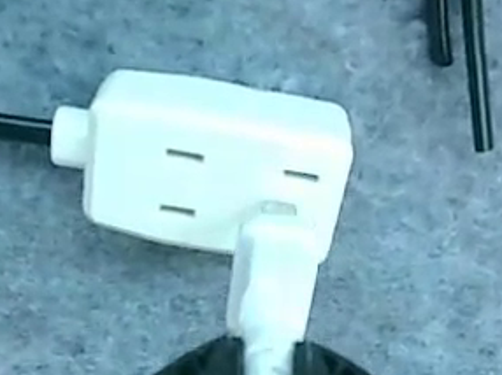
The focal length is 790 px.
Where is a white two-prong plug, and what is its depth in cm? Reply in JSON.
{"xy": [271, 293], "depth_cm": 13.7}
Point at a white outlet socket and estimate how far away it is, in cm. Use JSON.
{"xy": [204, 156], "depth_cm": 15.0}
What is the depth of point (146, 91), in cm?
14.9
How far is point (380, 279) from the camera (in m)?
0.185
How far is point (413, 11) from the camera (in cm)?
15.5
